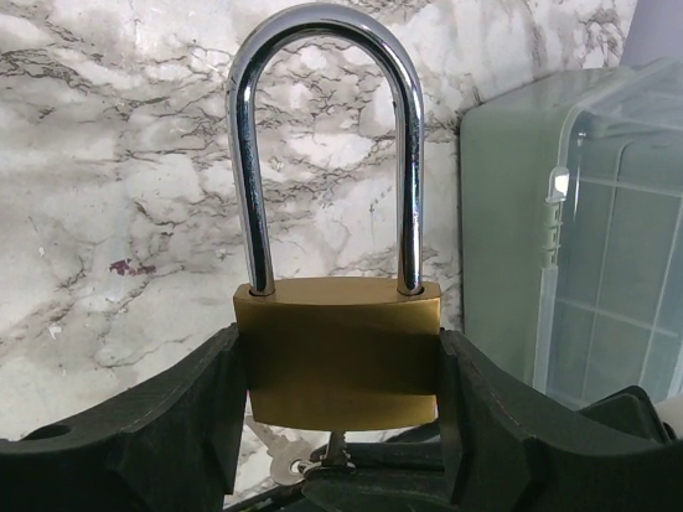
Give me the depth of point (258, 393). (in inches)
Approximately 5.7 in.
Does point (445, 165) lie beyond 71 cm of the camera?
No.
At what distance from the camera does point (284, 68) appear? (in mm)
About 309 mm from the camera.
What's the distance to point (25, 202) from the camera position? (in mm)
It's about 240 mm away.
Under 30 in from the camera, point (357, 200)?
Yes.
